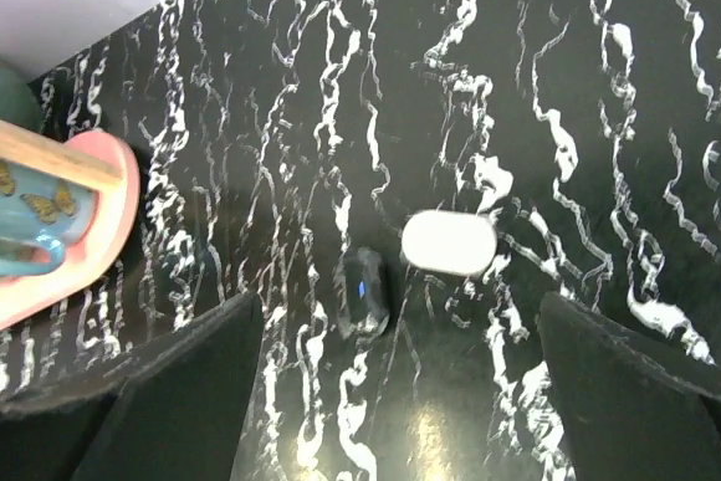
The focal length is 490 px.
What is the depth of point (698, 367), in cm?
8.5
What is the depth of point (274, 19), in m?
0.491
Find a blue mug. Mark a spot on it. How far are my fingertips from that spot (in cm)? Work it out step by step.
Where the fingertips would meet: pixel (396, 301), depth ≈ 14.9 cm
Blue mug: pixel (45, 210), depth ≈ 45.4 cm
Forward = object depth - fingertip depth = 45.4 - 14.9 = 30.5 cm
Right of the fingertips ≈ -33.5 cm
Down from the fingertips ≈ -4.5 cm
Straight-line distance = √(forward² + right² + down²) = √(30.5² + (-33.5)² + (-4.5)²) = 45.5 cm
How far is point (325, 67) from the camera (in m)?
0.446
